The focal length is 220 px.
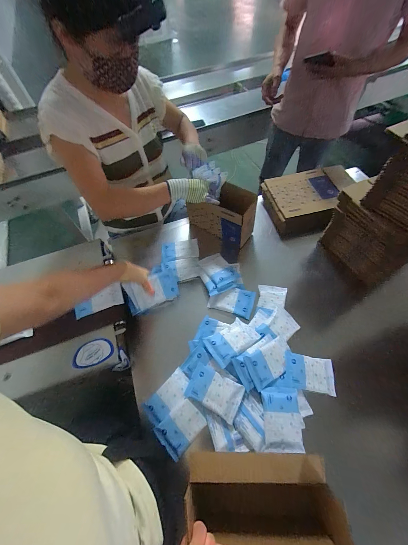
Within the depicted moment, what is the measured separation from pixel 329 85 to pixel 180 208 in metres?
0.76

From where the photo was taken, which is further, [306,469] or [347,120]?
[347,120]

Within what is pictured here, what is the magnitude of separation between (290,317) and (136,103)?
32.05 inches

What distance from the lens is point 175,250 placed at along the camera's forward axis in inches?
31.43

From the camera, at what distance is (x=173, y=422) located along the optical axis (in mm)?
528

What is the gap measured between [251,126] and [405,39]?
586 millimetres

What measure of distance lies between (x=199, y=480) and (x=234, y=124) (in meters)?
1.34

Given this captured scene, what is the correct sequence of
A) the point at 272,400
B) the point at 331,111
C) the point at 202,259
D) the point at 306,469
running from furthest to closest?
the point at 331,111, the point at 202,259, the point at 272,400, the point at 306,469

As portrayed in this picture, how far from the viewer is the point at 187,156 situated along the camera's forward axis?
0.71m

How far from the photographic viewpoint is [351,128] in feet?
6.68

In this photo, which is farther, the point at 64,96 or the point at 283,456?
the point at 64,96

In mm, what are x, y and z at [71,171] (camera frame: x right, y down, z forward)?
(-373, -284, 619)

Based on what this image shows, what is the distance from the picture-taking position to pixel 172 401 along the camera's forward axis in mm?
551

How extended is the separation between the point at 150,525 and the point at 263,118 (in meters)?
1.49

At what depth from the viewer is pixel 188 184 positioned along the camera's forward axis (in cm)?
66.8

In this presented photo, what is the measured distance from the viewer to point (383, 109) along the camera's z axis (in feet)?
5.37

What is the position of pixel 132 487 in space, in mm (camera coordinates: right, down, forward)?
(-104, 314, 323)

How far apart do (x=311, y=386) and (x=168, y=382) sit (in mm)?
366

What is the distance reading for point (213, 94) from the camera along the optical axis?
46.56 inches

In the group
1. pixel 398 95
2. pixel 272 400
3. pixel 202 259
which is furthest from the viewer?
pixel 398 95

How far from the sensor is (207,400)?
535 millimetres

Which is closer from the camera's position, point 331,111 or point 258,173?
point 331,111

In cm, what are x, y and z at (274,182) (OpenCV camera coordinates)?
(27.4, -34.8, 85.6)
